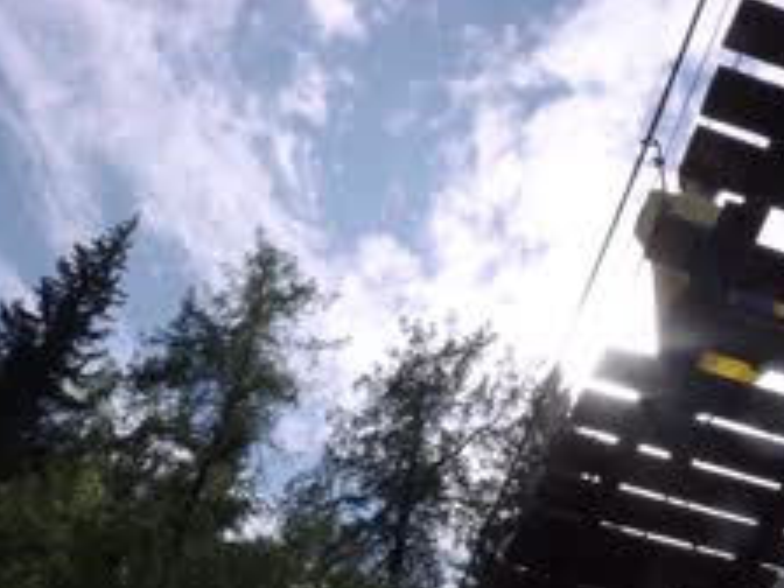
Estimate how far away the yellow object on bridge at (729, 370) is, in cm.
379.1
